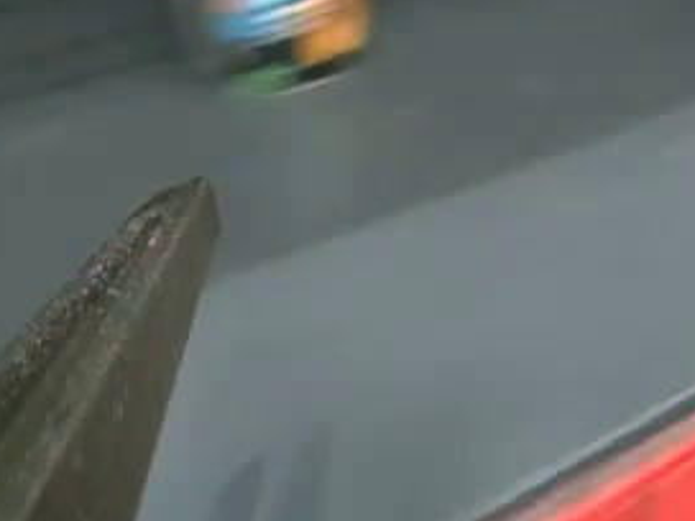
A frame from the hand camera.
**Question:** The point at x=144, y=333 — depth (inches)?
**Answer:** 4.0

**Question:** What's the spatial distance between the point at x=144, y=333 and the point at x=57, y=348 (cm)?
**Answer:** 1.0

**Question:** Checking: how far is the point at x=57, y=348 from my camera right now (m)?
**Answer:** 0.095

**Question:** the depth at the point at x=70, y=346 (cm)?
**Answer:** 9.5

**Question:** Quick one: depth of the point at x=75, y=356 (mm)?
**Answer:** 94

